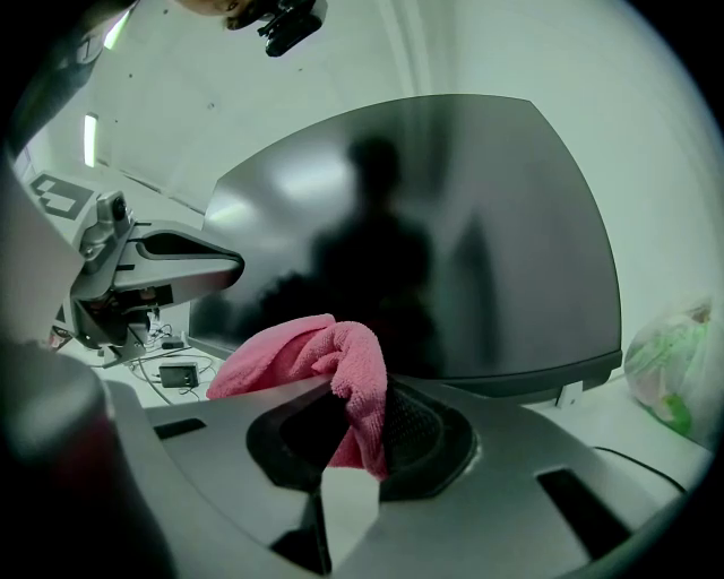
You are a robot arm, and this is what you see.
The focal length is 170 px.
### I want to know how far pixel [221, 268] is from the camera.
Along the camera's viewing axis, pixel [221, 268] is 11.7 cm out.

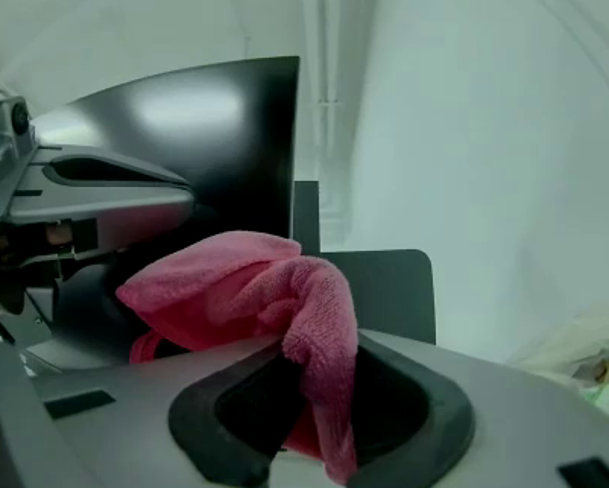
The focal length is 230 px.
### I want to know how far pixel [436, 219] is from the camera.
Along the camera's viewing axis, pixel [436, 219] is 67.5 cm out.

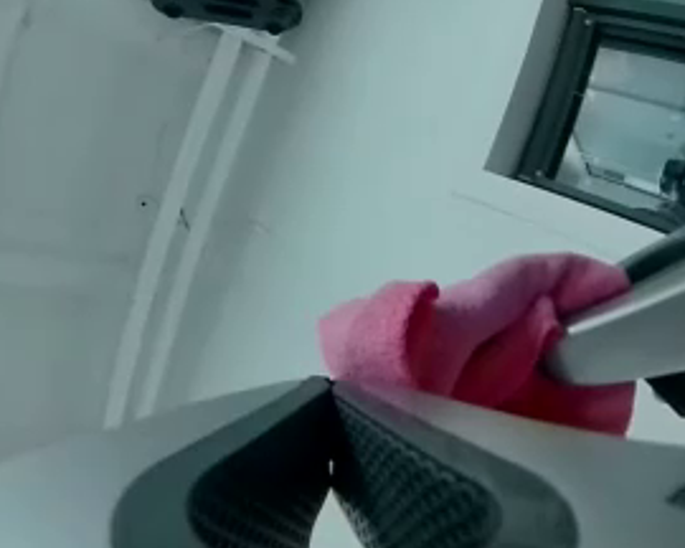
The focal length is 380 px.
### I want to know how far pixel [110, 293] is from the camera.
Along the camera's viewing axis, pixel [110, 293] is 212.4 cm out.

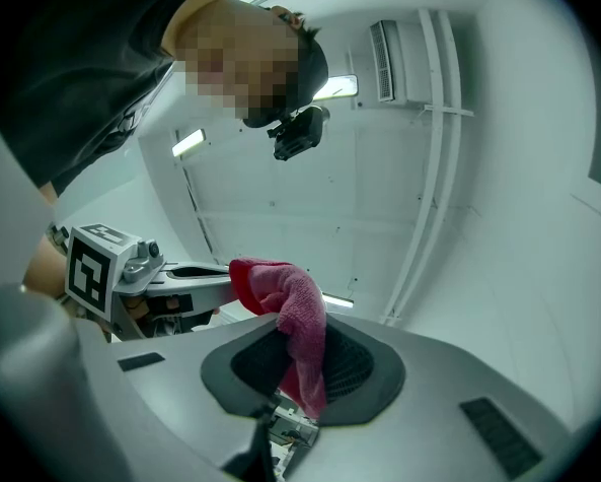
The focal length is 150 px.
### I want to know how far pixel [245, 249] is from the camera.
Along the camera's viewing axis, pixel [245, 249] is 392.5 cm out.

